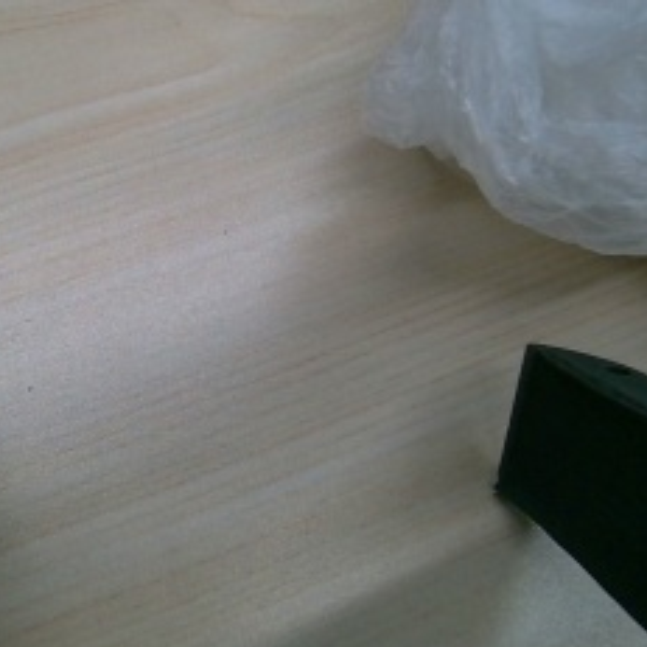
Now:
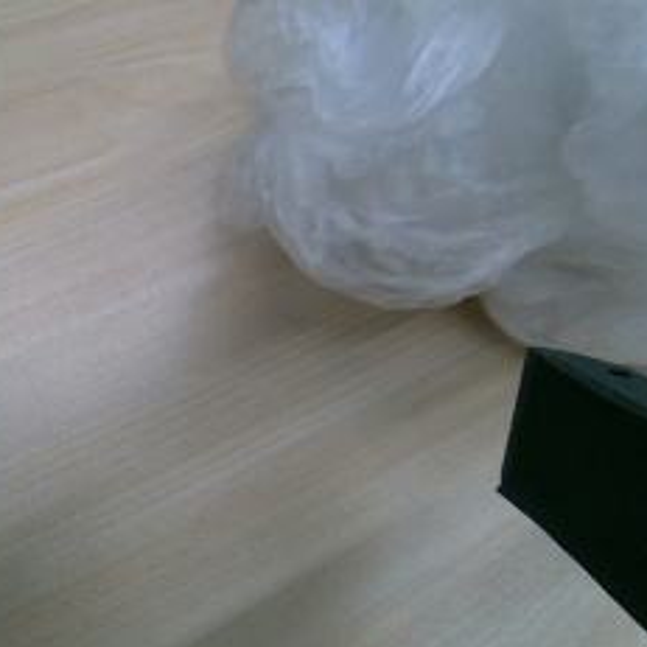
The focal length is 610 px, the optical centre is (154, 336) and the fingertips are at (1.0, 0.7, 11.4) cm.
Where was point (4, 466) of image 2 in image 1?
[70, 428]
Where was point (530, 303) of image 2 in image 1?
out of view
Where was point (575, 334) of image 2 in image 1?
out of view
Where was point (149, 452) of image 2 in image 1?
[250, 425]
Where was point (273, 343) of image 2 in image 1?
[413, 301]
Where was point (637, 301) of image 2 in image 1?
out of view
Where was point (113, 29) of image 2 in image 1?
out of view
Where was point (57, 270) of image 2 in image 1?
[146, 199]
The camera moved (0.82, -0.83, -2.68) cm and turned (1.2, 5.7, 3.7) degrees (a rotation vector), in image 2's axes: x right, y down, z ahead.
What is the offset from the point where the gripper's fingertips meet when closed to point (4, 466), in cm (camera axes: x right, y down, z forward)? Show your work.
In image 1: (70, 428)
Lens distortion: small
Corrected for the turn = (70, 428) rotated by (-1.2, -5.7, -3.7) degrees = (13, 450)
Parallax in y = 450 - 466 = -16 px
Pixels from centre = 450 - 336 = 114 px
Depth = (focal length × move down - pixels from centre × move ahead) / parallax = (610 × (-0.83) - 114 × (-2.68)) / (-16) = (-506.3 - (-305.52)) / (-16) = -200.78 / (-16) = 12.5 cm
Right of the camera = (x - centre x) × depth / focal length = (4 - 154) × 12.5 / 610 = -3.1 cm
Down from the camera = (y - centre y) × depth / focal length = (466 - 336) × 12.5 / 610 = 2.7 cm
From the fingertips = (right, down, depth) - fingertips = (-3.1, 2.7, 12.5) - (1.0, 0.7, 11.4) = (-4.1, 2.0, 1.1) cm
Between the fingers? no
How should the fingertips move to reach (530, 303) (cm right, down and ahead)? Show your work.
In image 1: out of view, so can't triangulate
Depth by eye ≈ 13.2 cm
Right of the camera = (x - centre x) × depth / focal length = (530 - 154) × 13.2 / 610 = 8.1 cm
Down from the camera = (y - centre y) × depth / focal length = (303 - 336) × 13.2 / 610 = -0.7 cm
From the fingertips = (right, down, depth) - fingertips = (8.1, -0.7, 13.2) - (1.0, 0.7, 11.4) = (7.1, -1.4, 1.8) cm
Between the fingers? no
